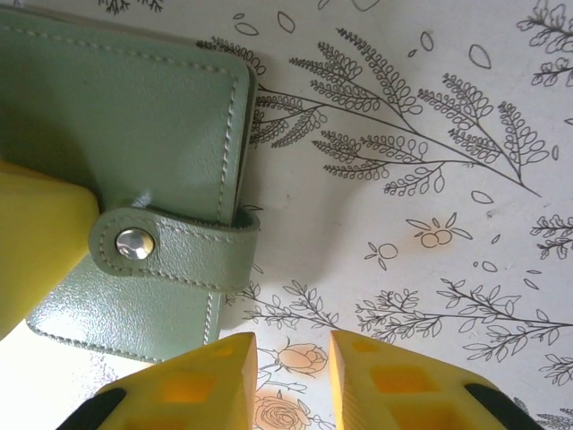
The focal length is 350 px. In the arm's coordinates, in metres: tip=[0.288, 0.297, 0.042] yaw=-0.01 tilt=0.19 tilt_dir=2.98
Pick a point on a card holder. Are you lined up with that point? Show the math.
Card holder: pixel (138, 120)
Spot straight below the gripper: (307, 284)
Error right in the image ~ -0.042 m
Error up in the image ~ 0.057 m
Image right, in the arm's axes = (cos(yaw), sin(yaw)) = (cos(-0.01), sin(-0.01)) = (1.000, -0.010)
Image up, in the arm's axes = (-sin(yaw), cos(yaw)) = (0.010, 1.000)
Move = error right * image right + error up * image up = -0.042 * (1.000, -0.010) + 0.057 * (0.010, 1.000) = (-0.041, 0.057) m
New position = tip + move = (0.288, 0.297) + (-0.041, 0.057) = (0.247, 0.354) m
Length of the move = sqrt((-0.041)**2 + 0.057**2) = 0.070 m
Lined up (within 0.02 m)? 0.070 >= 0.02, so no
